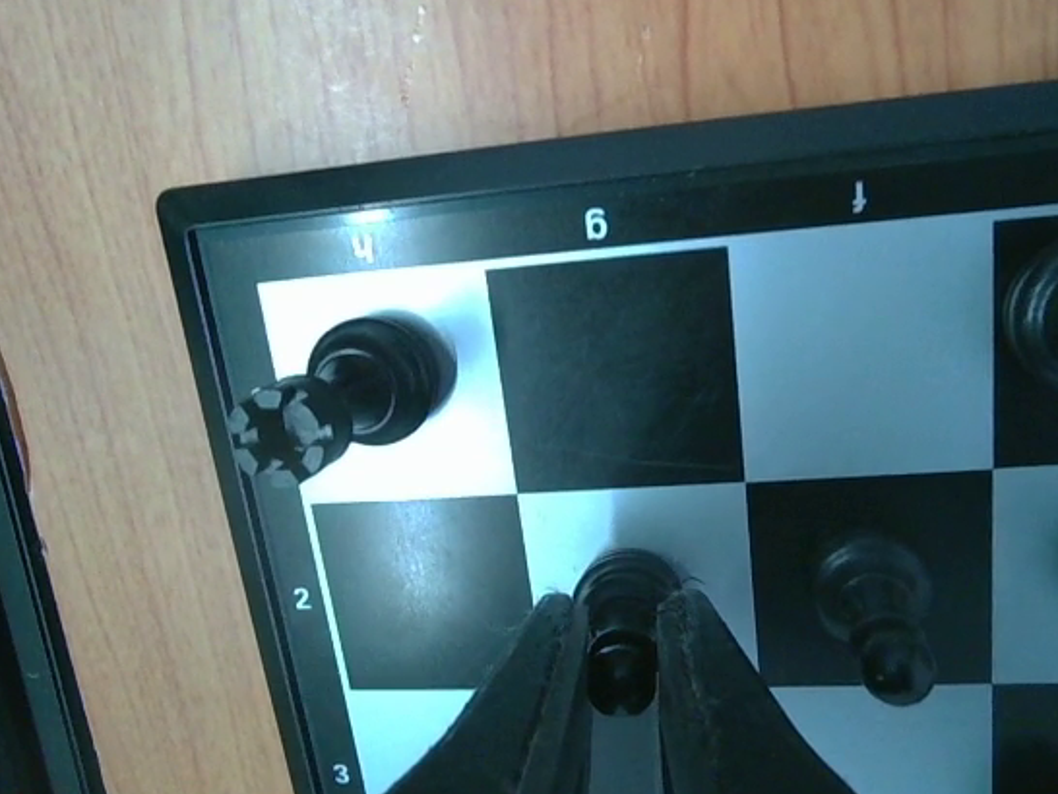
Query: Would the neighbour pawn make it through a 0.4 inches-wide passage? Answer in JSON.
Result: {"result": false}
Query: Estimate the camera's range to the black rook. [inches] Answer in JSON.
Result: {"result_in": 3.7}
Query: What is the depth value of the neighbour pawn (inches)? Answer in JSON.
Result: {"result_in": 3.6}
